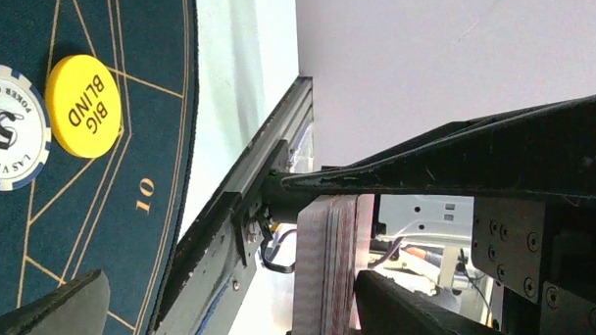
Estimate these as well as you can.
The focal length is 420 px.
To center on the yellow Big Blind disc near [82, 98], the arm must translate left.
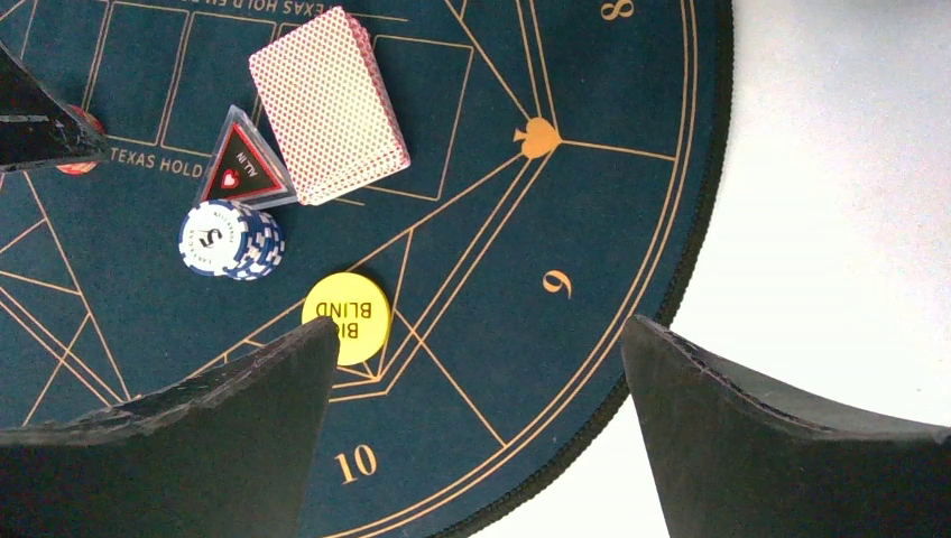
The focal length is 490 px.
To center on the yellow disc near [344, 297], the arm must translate left.
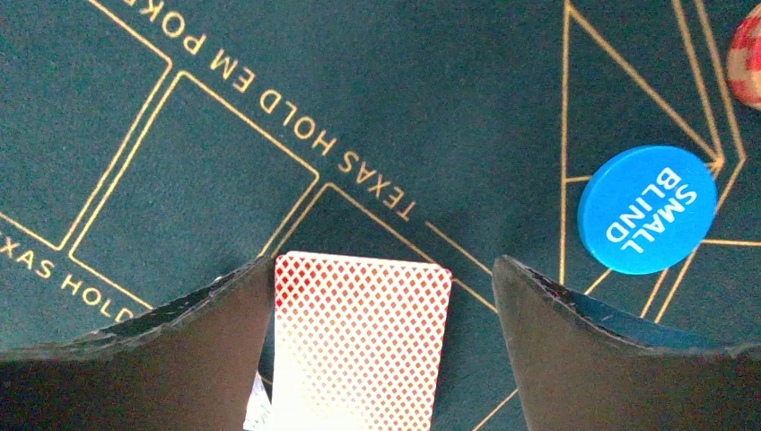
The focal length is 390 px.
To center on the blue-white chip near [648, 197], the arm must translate right.
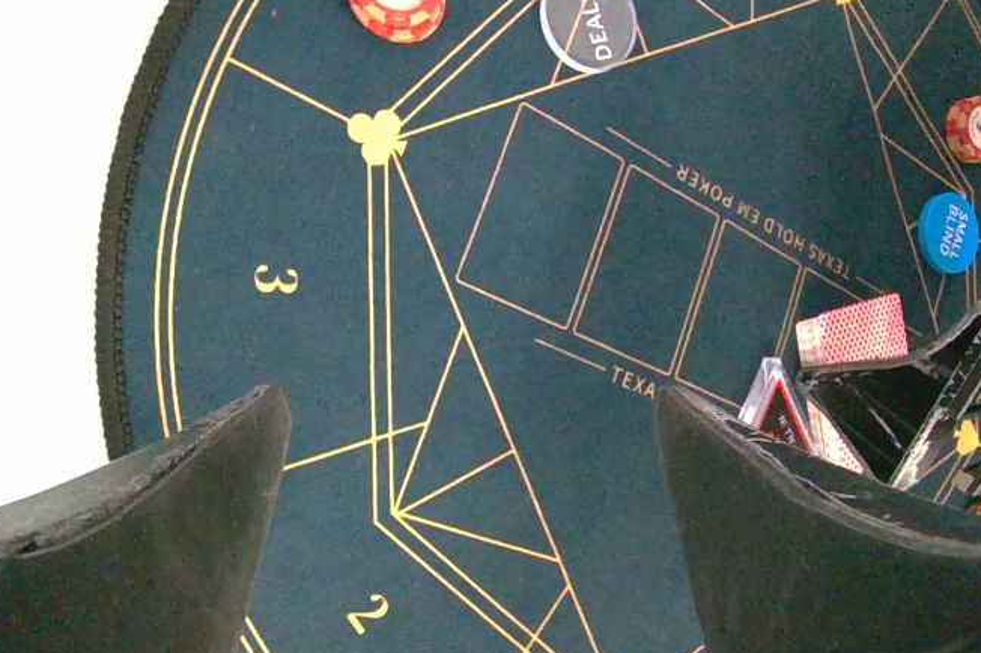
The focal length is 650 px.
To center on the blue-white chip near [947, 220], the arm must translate right.
